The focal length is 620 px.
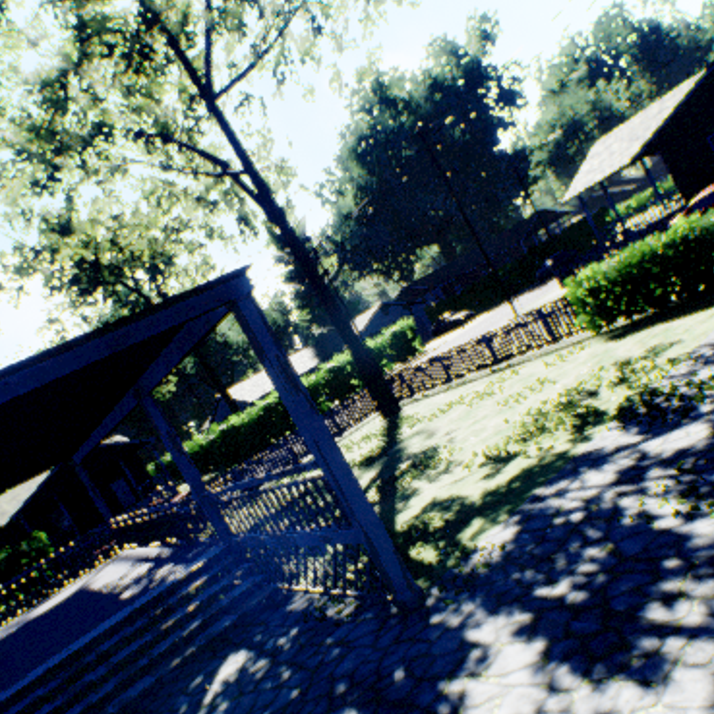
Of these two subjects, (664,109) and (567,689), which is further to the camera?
(664,109)

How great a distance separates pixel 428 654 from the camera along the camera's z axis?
5.99m

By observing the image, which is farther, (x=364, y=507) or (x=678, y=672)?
(x=364, y=507)

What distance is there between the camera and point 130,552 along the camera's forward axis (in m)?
17.9

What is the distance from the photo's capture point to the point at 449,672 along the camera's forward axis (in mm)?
5516

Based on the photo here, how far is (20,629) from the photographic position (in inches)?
571

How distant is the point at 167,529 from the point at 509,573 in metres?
10.00

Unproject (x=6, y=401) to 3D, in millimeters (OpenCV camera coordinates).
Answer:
(-3268, 432, 5531)

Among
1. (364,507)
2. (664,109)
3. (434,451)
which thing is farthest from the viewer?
(664,109)

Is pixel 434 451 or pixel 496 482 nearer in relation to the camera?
pixel 496 482

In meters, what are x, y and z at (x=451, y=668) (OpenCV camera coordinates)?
(0.88, 2.93, 5.56)

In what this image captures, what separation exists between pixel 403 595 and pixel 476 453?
5.62m

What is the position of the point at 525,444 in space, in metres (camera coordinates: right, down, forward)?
(2.97, 1.63, 11.20)

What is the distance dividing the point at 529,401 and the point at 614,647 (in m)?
10.1

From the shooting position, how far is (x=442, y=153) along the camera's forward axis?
7670cm

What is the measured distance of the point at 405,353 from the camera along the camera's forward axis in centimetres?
5054

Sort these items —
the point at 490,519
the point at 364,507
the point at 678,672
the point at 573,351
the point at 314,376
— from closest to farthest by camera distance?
the point at 678,672
the point at 364,507
the point at 490,519
the point at 573,351
the point at 314,376

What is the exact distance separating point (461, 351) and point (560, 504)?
49.9 ft

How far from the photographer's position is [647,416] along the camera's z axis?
9581 millimetres

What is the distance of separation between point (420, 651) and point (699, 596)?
2.64m

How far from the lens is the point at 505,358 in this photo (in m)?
21.7

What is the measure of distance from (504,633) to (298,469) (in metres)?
3.28

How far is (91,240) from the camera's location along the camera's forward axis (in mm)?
48474
